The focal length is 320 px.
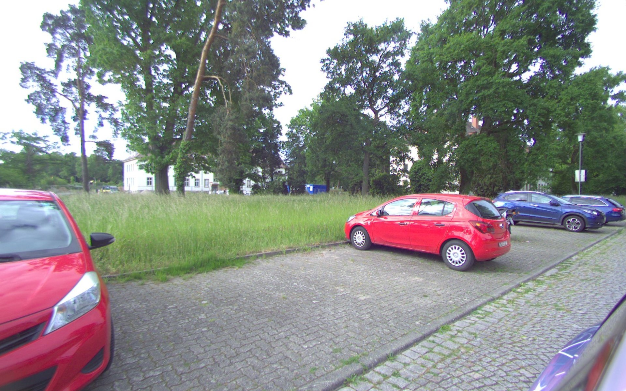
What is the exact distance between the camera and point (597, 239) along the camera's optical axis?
10419 mm

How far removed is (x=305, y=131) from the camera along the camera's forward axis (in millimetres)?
49048

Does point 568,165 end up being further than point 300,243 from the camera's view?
Yes

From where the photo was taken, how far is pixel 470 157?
32.3 metres

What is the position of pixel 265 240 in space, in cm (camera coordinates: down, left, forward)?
(116, 104, 787)

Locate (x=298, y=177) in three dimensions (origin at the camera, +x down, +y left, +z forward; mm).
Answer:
(-2269, 1729, 53997)

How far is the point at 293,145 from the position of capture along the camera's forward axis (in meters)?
51.9

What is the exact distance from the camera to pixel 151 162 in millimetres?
26367

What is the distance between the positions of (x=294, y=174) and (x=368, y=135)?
89.7ft

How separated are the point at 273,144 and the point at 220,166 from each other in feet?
106

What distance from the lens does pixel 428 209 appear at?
7.25 meters

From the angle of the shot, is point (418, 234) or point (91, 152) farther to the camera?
point (91, 152)

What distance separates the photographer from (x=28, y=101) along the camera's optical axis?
3518 cm

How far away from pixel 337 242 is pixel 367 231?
1.01 meters

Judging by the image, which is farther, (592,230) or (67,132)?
(67,132)

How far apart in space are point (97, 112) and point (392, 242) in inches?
1682

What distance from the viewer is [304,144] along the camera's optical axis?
54710 mm

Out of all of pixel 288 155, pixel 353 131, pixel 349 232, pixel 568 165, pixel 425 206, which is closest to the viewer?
pixel 425 206

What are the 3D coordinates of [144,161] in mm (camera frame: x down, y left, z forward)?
(-2349, 13440, 26413)

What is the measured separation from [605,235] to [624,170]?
229 feet

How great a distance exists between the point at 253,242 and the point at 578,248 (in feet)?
28.8

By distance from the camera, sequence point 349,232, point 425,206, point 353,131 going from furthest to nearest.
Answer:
point 353,131 > point 349,232 > point 425,206

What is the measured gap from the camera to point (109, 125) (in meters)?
38.1
